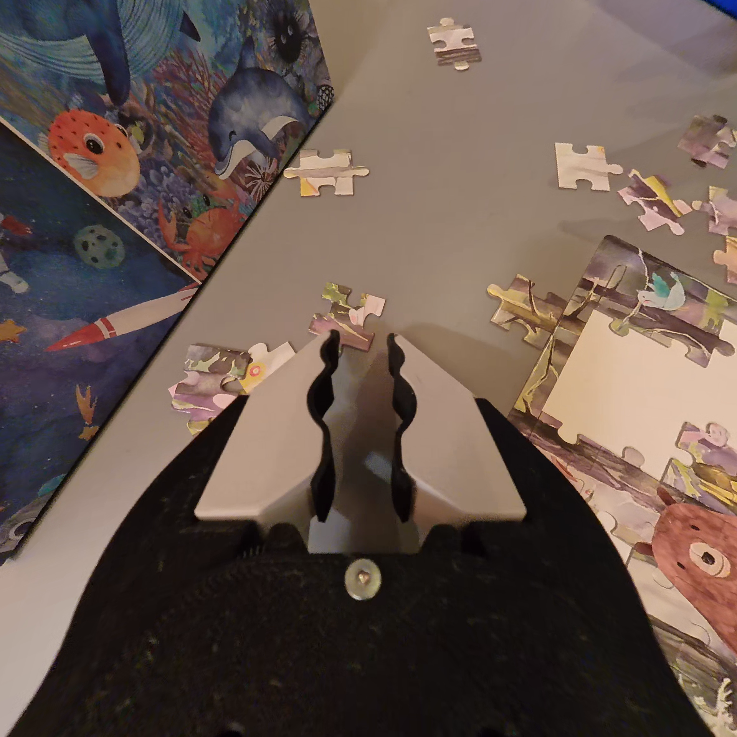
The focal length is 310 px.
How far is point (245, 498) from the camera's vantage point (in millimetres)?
67

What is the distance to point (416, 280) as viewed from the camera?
0.568ft

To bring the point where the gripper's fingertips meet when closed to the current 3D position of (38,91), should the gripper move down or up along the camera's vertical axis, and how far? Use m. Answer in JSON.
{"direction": "up", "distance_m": 0.072}

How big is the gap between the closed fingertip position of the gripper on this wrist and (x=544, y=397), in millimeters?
95

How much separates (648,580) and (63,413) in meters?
0.267

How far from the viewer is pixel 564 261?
178mm

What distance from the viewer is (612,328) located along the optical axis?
16.9 cm

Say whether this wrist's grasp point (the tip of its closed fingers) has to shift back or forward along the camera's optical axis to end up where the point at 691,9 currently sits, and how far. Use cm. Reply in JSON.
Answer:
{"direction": "forward", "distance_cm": 7.8}

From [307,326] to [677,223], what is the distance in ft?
0.751

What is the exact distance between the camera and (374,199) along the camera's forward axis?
185 millimetres

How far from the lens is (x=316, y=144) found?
19.3 centimetres

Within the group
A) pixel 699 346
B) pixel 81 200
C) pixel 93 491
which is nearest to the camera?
pixel 81 200

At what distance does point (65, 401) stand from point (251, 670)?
0.146m

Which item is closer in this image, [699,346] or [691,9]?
[699,346]

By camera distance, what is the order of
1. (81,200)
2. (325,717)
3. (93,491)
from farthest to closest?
(93,491) → (81,200) → (325,717)

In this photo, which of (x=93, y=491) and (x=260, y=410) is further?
(x=93, y=491)

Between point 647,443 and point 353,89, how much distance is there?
27.2 centimetres

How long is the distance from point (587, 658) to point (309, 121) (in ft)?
0.818

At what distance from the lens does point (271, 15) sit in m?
0.148

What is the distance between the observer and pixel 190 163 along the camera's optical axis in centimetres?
14.1

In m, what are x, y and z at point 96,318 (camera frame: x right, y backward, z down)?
(-0.115, -0.130, -0.021)

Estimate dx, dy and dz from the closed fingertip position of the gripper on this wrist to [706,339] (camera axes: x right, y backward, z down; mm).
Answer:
(184, -16, -2)

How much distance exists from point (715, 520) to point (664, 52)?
1.013 feet

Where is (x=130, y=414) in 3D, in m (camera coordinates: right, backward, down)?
(-0.116, -0.151, 0.023)

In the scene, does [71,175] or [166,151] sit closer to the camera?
[71,175]

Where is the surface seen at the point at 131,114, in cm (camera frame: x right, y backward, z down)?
(-9.0, -11.8, -9.6)

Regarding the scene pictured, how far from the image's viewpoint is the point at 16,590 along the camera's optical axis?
132mm
